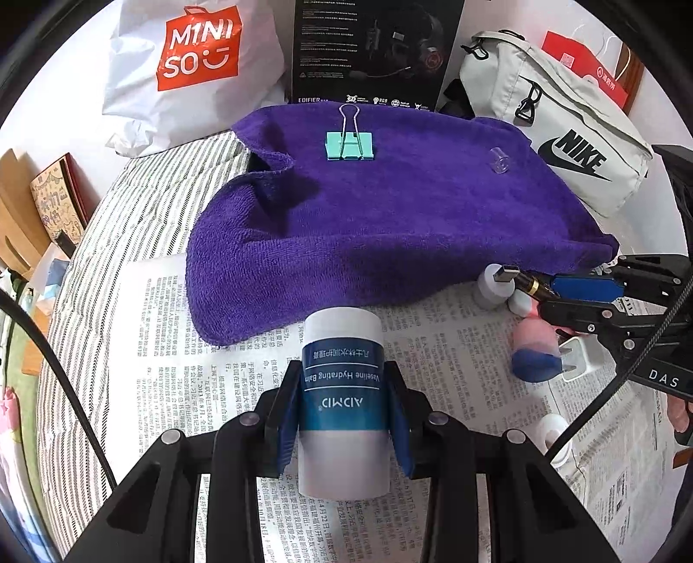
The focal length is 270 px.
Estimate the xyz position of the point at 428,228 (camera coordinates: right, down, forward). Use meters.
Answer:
(0.061, -0.051, 0.177)

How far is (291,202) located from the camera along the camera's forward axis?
178 millimetres

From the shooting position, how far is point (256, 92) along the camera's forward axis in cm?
22.7

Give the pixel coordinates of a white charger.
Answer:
(578, 359)

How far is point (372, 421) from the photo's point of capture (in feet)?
0.276

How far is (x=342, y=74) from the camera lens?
249 mm

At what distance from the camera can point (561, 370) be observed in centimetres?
11.7

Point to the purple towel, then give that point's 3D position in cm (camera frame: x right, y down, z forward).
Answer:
(411, 216), at (5.0, -6.2, 18.1)

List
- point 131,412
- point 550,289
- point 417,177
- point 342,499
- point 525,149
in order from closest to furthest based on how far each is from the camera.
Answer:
point 342,499 < point 131,412 < point 550,289 < point 417,177 < point 525,149

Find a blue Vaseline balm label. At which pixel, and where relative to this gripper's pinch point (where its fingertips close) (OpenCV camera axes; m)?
[341,389], offset (0.000, -0.005, -0.043)

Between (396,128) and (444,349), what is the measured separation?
0.240m

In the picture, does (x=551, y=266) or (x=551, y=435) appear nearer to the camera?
(x=551, y=435)

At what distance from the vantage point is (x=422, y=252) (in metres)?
0.127

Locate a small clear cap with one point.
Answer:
[499, 160]

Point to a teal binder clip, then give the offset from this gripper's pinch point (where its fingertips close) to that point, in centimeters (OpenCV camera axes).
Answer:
(349, 144), offset (0.7, -17.4, 7.7)

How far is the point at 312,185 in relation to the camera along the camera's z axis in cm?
19.1

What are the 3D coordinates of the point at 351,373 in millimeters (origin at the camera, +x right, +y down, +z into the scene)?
(3, 25, 90)

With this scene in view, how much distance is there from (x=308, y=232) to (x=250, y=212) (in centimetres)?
4.4

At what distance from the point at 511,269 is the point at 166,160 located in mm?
341

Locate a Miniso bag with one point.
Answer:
(190, 65)

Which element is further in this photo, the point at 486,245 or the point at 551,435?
the point at 486,245

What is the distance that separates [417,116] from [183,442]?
33.2cm

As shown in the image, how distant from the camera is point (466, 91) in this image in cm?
29.3
